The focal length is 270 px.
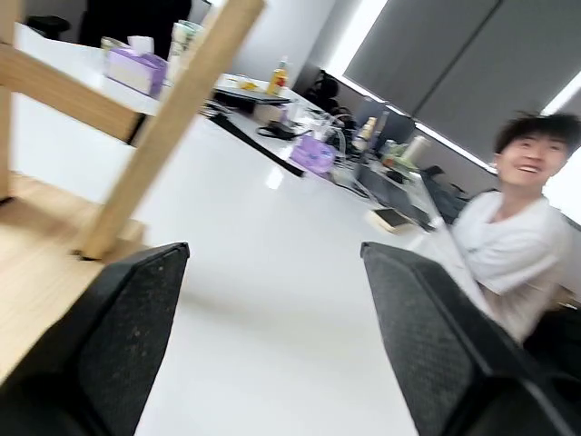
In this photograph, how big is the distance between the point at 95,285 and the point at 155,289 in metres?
0.016

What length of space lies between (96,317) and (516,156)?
3.494 feet

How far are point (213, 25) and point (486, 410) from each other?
8.01 inches

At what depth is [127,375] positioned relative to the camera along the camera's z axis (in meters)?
0.064

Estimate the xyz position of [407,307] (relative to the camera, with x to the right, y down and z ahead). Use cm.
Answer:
(3.1, 1.9, 7.0)

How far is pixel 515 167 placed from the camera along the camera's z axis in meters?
0.810

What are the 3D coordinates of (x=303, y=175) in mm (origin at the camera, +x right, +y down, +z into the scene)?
(45, -146, 687)

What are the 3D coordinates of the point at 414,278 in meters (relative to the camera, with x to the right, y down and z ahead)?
(0.031, 0.011, 0.067)

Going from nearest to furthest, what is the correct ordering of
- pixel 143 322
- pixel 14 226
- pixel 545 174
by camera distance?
pixel 143 322, pixel 14 226, pixel 545 174

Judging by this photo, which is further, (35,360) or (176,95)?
(176,95)

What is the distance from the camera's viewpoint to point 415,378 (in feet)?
0.221

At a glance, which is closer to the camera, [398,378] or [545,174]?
[398,378]

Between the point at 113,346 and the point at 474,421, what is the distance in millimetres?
75

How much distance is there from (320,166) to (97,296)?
72.0 centimetres

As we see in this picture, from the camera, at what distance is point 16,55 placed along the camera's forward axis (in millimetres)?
153

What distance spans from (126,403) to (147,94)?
69.5 centimetres

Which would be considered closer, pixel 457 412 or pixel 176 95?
pixel 457 412

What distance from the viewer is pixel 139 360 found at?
69 mm

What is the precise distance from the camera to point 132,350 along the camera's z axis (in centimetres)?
6.6

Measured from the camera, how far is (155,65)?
2.007 ft

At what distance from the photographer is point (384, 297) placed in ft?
0.279

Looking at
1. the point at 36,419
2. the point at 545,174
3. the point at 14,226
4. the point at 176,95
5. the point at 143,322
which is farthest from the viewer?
the point at 545,174

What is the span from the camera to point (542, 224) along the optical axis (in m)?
0.762
